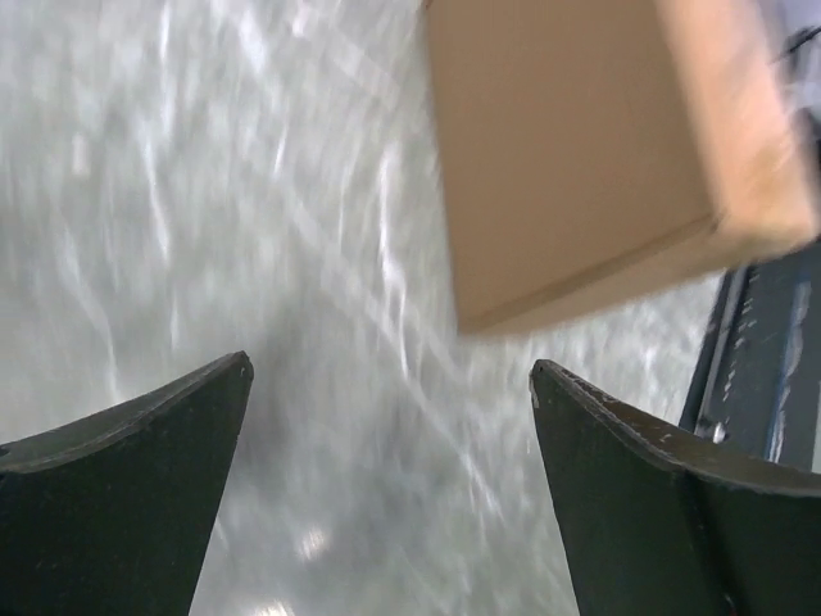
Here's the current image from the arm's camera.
> How far must the end effector move forward until its tips are level with the brown box at (584, 154)?
12.7 cm
> Whether the brown box at (584, 154) is to the gripper's right. (Y/N)
Y
